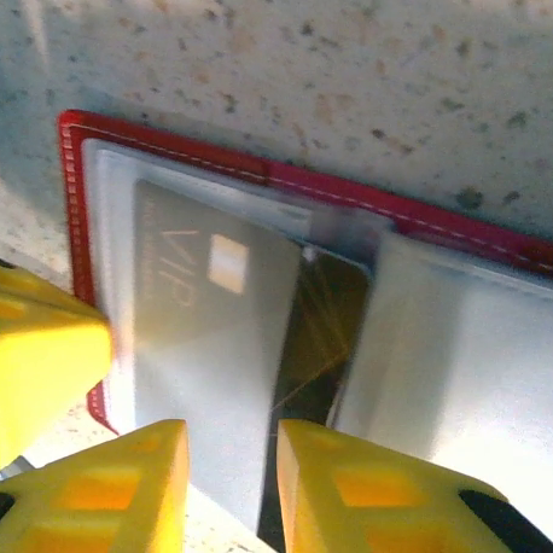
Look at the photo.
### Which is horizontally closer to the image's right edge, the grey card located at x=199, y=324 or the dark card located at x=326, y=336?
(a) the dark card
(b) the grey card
(a)

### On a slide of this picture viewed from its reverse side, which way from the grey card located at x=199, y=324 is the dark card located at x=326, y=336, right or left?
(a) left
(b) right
(a)

